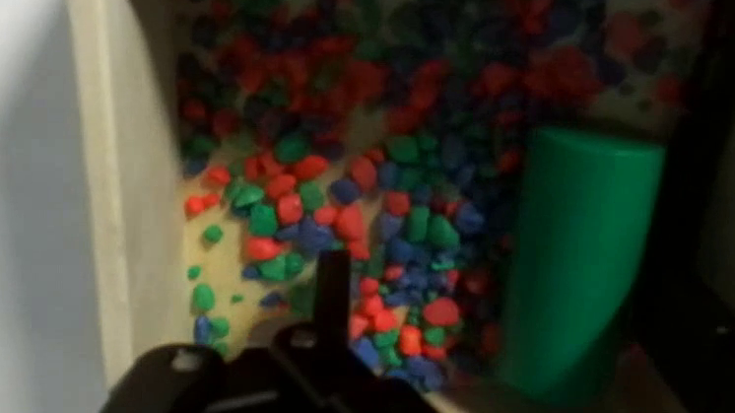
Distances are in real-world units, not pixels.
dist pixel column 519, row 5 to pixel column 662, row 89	3.9 cm
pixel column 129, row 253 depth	10.8 cm
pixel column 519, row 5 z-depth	15.3 cm
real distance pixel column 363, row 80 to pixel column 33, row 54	7.0 cm
